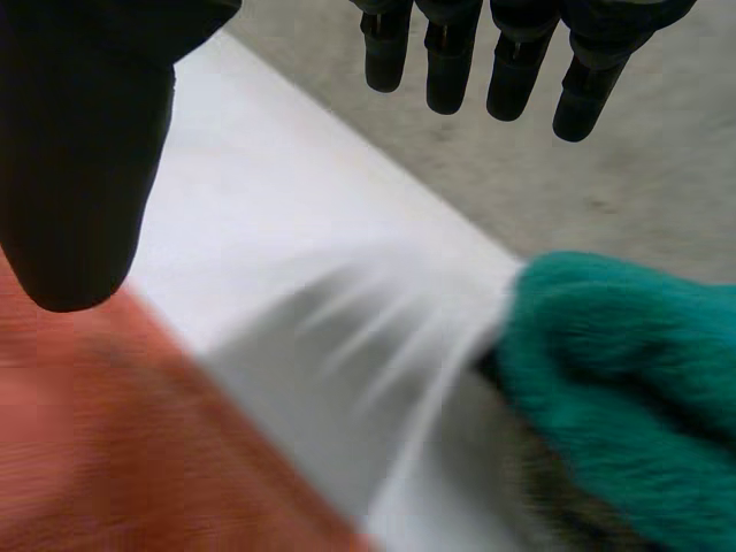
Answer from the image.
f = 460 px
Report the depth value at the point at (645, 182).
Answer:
roughly 50.3 centimetres
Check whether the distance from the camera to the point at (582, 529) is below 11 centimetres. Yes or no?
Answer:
no
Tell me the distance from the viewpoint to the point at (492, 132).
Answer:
roughly 55.9 centimetres
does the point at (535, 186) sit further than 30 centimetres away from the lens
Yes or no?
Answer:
yes
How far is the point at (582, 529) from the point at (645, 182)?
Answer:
roughly 44.9 centimetres
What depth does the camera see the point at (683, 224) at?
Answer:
roughly 50.2 centimetres
